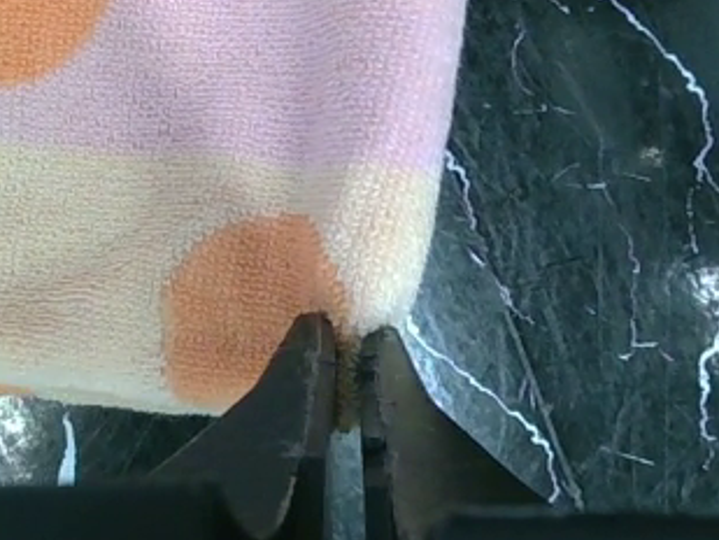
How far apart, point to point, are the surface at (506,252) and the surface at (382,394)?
9.8 cm

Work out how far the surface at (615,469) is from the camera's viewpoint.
21.4 cm

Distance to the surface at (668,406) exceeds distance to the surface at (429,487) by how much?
13.4 cm

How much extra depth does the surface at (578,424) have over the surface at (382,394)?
10.1 cm

